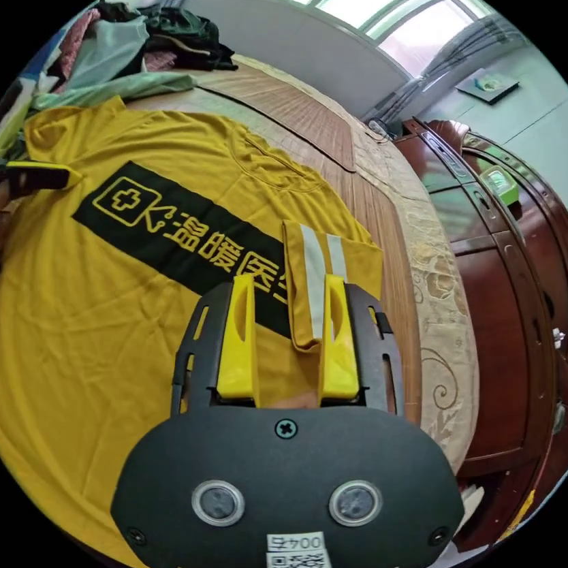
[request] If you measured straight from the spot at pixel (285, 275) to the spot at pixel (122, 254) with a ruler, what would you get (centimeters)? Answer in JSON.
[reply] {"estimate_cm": 22.4}
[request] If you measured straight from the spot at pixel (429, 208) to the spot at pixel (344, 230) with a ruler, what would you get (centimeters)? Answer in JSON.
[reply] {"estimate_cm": 60.9}
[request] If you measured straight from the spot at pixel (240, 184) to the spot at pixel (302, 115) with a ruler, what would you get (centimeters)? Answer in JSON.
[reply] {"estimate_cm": 61.3}
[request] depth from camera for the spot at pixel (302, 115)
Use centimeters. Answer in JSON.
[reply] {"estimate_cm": 60.3}
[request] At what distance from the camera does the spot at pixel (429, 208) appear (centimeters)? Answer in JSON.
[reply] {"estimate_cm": 65.7}
